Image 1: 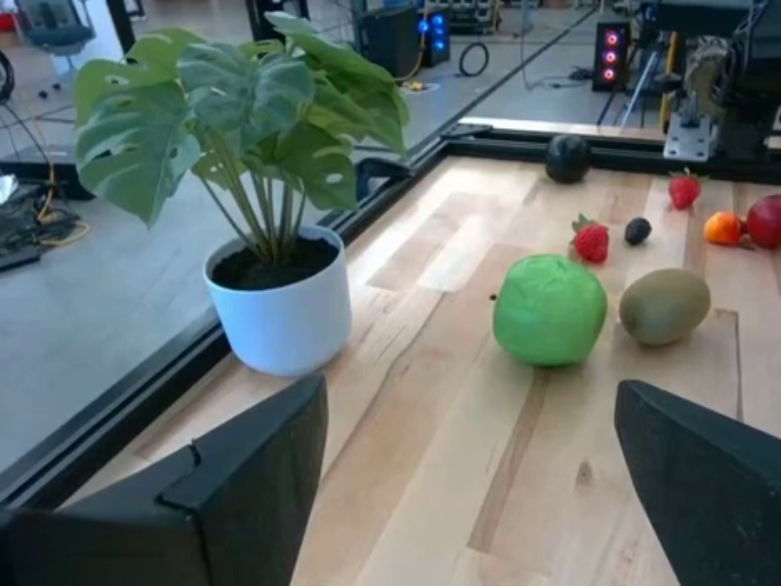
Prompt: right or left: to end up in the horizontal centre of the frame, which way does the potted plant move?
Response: right

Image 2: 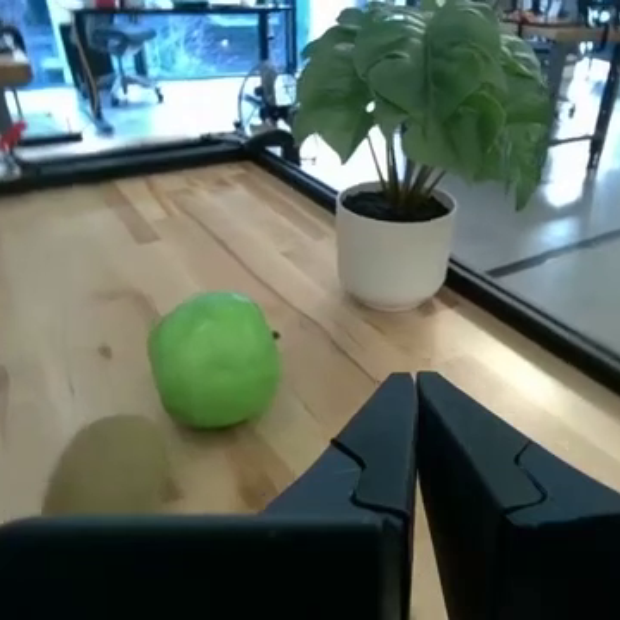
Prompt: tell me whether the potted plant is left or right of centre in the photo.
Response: right

